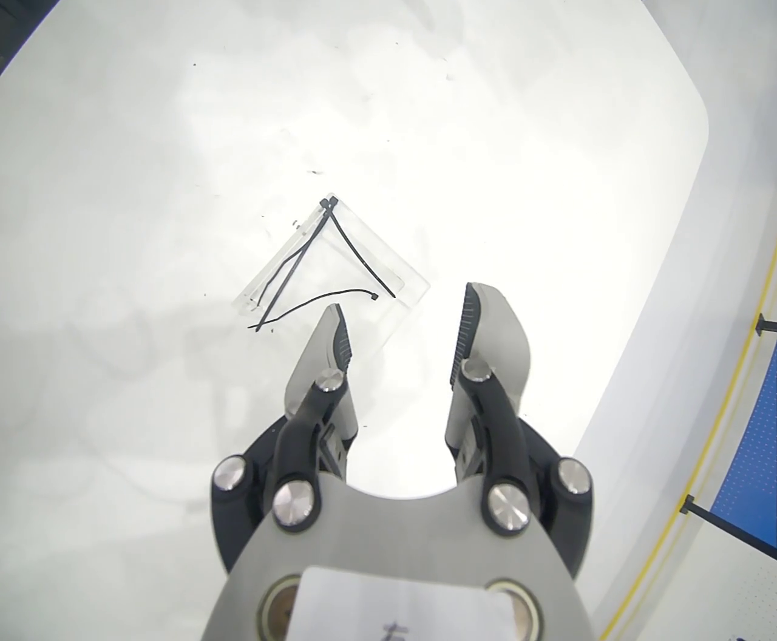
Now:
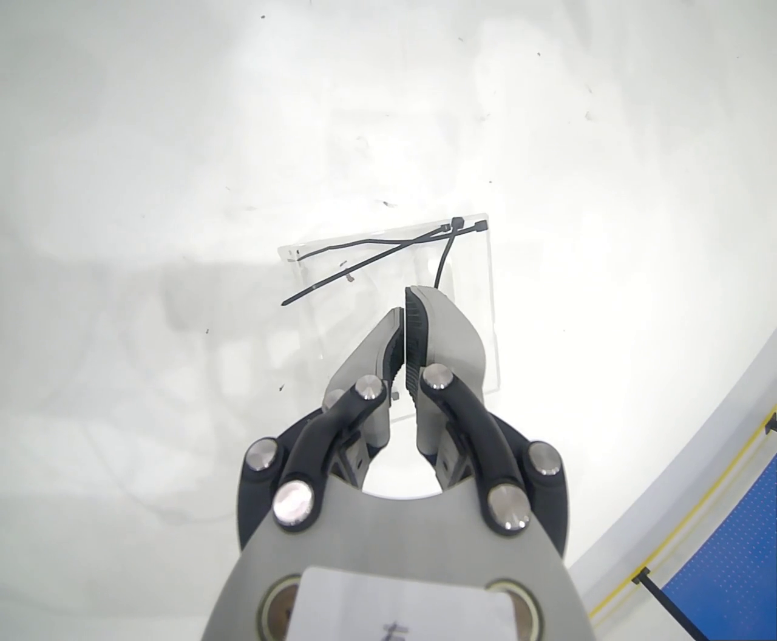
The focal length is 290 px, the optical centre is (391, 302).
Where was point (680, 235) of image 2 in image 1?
[556, 149]
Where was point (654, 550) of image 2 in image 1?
[691, 475]
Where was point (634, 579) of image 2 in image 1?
[681, 509]
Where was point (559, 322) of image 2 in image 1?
[478, 236]
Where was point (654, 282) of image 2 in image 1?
[547, 190]
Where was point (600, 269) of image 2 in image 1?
[497, 188]
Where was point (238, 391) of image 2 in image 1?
[238, 342]
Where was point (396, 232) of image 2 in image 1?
[327, 191]
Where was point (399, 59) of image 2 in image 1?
[296, 70]
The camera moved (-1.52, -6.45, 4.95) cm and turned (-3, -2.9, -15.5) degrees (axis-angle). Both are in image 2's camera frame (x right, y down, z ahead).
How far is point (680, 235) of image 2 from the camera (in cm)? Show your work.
Match in image 1: (556, 149)
Lens distortion: too large to triangulate
Depth by eye ≈ 22.0 cm
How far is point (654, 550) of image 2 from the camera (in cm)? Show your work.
Match in image 1: (691, 475)
Lens distortion: too large to triangulate
Depth by eye ≈ 177.1 cm
